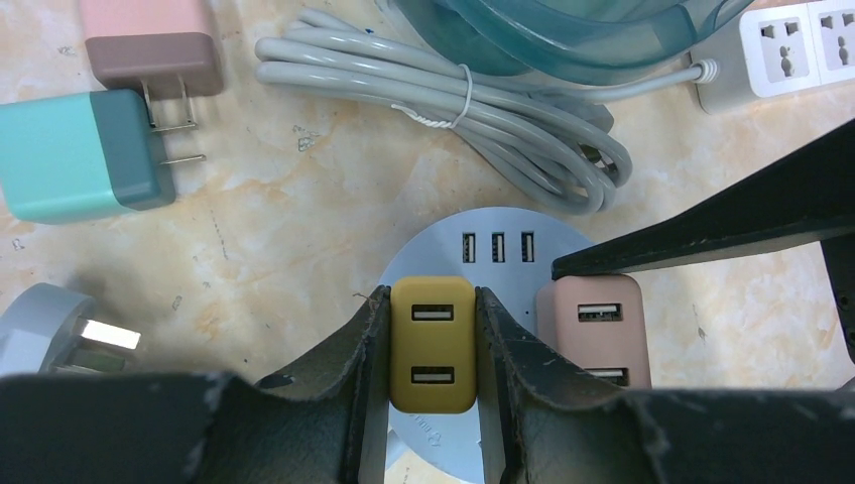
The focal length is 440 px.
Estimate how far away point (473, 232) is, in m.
0.177
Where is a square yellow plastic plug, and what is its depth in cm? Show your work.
Pixel: (432, 346)
Endpoints: (433, 276), (433, 412)
Span in the image = 412 - 276 = 136 px
Physical span: about 3.9 cm
Distance from the camera = focal length * physical span / span in the image = 440 * 3.9 / 136 = 12.6 cm
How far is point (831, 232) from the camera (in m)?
0.089
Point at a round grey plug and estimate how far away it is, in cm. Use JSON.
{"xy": [62, 334], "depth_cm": 14.4}
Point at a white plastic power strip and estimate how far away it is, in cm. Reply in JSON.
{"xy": [776, 51], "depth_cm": 23.9}
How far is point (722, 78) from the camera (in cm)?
24.8
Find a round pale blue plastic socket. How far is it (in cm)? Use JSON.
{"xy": [559, 237], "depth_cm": 17.9}
